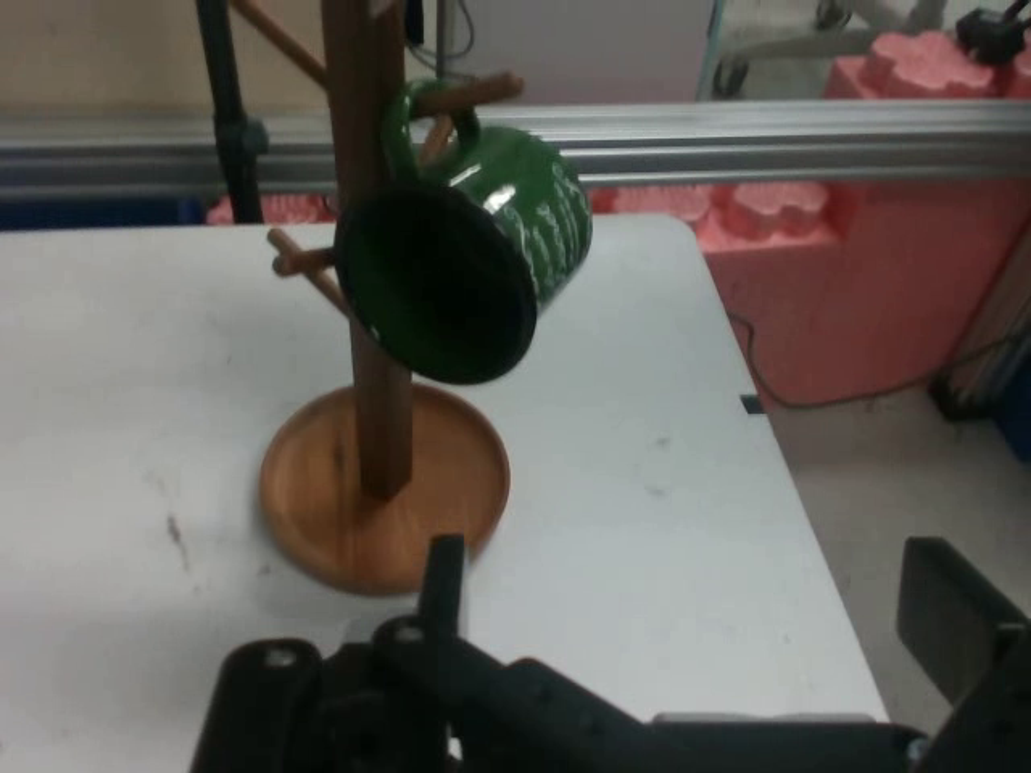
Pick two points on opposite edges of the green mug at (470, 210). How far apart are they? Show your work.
True size ≈ 10.8 cm
Endpoints: (388, 351), (517, 131)
Size in the image = √((517 - 388)² + (351 - 131)²) = 255 px
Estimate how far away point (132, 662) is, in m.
0.519
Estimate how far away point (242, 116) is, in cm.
81.2
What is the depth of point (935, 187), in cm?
118.3
